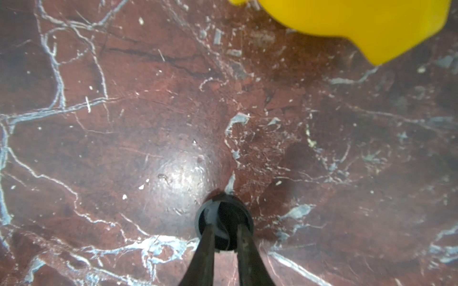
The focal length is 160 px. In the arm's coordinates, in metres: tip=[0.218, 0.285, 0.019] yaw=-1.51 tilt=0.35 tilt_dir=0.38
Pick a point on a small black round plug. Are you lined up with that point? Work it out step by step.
Small black round plug: pixel (227, 207)
Going straight down, the gripper lands at: (226, 226)
Error right in the image ≈ 0.000 m
Error up in the image ≈ 0.011 m
Image right, in the arm's axes = (cos(yaw), sin(yaw)) = (cos(-1.51), sin(-1.51)) = (0.061, -0.998)
Image up, in the arm's axes = (-sin(yaw), cos(yaw)) = (0.998, 0.061)
Move = error right × image right + error up × image up = 0.000 × (0.061, -0.998) + 0.011 × (0.998, 0.061) = (0.011, 0.001) m
New position = tip + move = (0.218, 0.285) + (0.011, 0.001) = (0.229, 0.286) m
Distance to move = √(0.011² + 0.001²) = 0.011 m
Lined up (within 0.02 m)? 0.011 < 0.02, so yes
